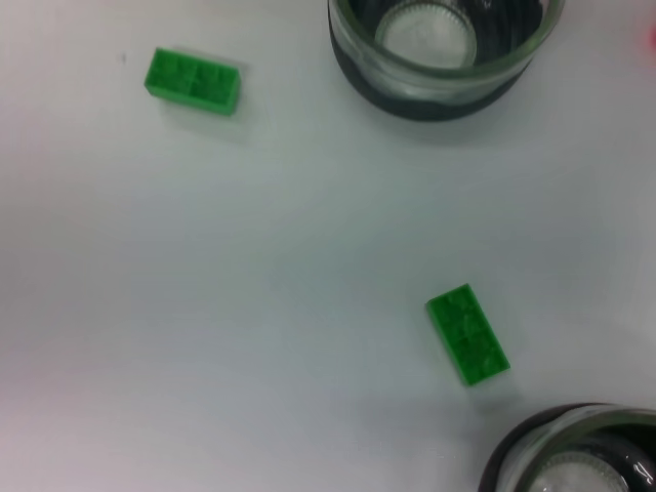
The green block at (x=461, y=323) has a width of 0.016 metres.
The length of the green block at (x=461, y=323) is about 0.031 metres.
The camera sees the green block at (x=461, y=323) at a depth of 0.213 metres.
